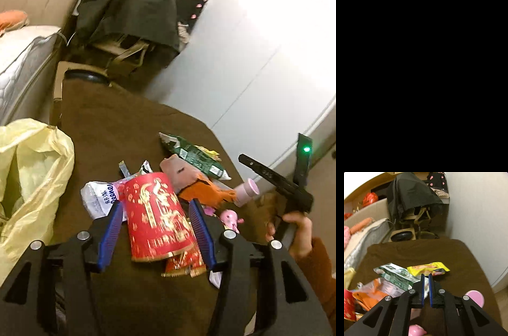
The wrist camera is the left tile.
- Measure the spot at (x=222, y=142) to the orange wrapper at (x=206, y=193), straight line.
A. 2.45 metres B. 4.66 metres C. 1.28 metres D. 0.67 metres
- D
- What depth would a depth sensor at the camera report for the pink bottle at (x=248, y=193)?
A. 1.09 metres B. 0.76 metres C. 0.54 metres D. 0.38 metres
- D
- please estimate depth for the green snack bag at (x=194, y=153)
A. 0.90 metres B. 0.31 metres C. 1.52 metres D. 0.53 metres
- B
- Can you tell if the brown tabletop at (x=114, y=143) is more than 0.1 metres away from the camera?
A. No B. Yes
- B
- Which of the white tissue pack at (x=99, y=197) and the orange wrapper at (x=206, y=193) is at the greater distance from the camera?
A. the orange wrapper B. the white tissue pack
- A
- Give the 3D distance separating the brown tabletop at (x=114, y=143) and the green snack bag at (x=194, y=153).
A. 0.15 metres B. 0.25 metres
- A
- Need depth of the small pink toy at (x=230, y=218) from the camera.
A. 0.09 metres B. 0.16 metres C. 0.29 metres D. 0.05 metres
- C
